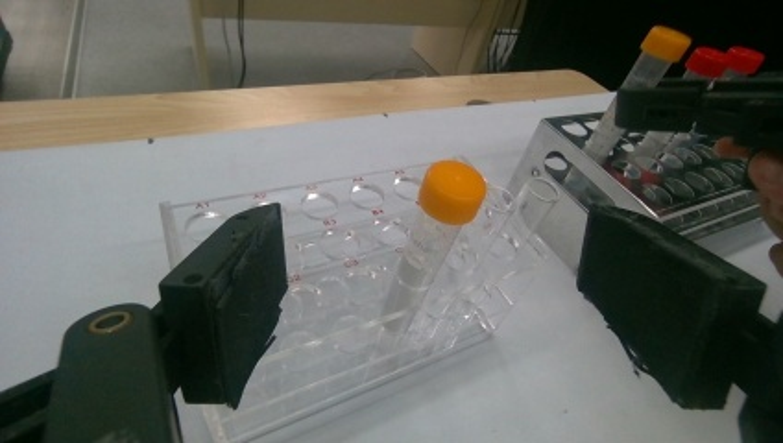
To keep the red cap at pixel (x=708, y=59) from colliding with the orange cap at pixel (x=453, y=189), which sideways direction in the image should it not be moved, left or right? left
Suppose the orange cap at pixel (x=453, y=189) is dragged straight away from the red cap at pixel (x=708, y=59). Which way does it move in the camera's view, left or right? left
Relative to the red cap at pixel (x=708, y=59), does the orange cap at pixel (x=453, y=189) belong to the foreground or the background of the shot? the foreground
If your eyes travel down the frame, which of the red cap at pixel (x=708, y=59) or the orange cap at pixel (x=453, y=189) is the final one they meet? the orange cap
If you scatter-plot the objects' pixel coordinates on matplotlib's default y-up axes without inverting them, which of the red cap at pixel (x=708, y=59) or the orange cap at pixel (x=453, y=189) is plotted higher? the orange cap
When rendering a z-buffer whose values increase with distance from the camera, which has the larger value, the orange cap at pixel (x=453, y=189) or the red cap at pixel (x=708, y=59)? the red cap
